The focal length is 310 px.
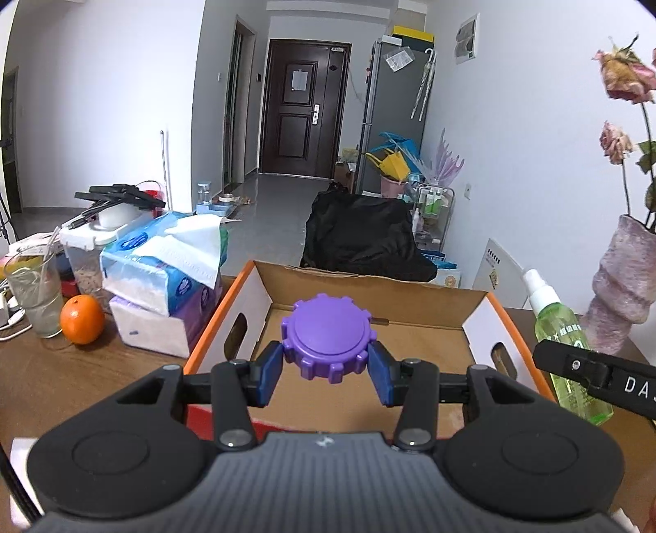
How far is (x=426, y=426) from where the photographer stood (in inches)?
2.53

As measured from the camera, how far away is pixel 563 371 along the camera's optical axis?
124mm

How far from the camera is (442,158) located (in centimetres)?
204.4

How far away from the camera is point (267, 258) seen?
216.2 cm

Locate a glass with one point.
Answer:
(33, 295)

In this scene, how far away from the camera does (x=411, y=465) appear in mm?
50

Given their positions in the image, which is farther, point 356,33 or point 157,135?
point 356,33

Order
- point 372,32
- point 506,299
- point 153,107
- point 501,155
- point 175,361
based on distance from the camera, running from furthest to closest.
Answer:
point 372,32 → point 153,107 → point 501,155 → point 506,299 → point 175,361

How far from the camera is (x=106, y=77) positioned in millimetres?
1805

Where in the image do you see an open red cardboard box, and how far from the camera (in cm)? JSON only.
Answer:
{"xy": [435, 301], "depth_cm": 39.5}

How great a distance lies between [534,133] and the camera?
0.944 meters

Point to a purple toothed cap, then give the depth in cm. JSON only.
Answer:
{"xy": [327, 335], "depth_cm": 15.5}

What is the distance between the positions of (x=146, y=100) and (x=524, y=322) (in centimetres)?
288.2

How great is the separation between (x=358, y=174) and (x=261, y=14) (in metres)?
2.766

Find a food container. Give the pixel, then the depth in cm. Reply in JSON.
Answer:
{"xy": [94, 246], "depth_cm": 28.3}

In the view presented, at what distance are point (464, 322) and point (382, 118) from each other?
2597mm

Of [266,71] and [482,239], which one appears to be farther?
[266,71]

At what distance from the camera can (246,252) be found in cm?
220.4

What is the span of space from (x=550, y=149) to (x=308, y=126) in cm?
384.5

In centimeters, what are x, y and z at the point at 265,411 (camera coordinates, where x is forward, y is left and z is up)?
(27.1, 5.9, -13.3)

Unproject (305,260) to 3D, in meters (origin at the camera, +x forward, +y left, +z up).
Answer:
(1.093, 0.077, 0.044)
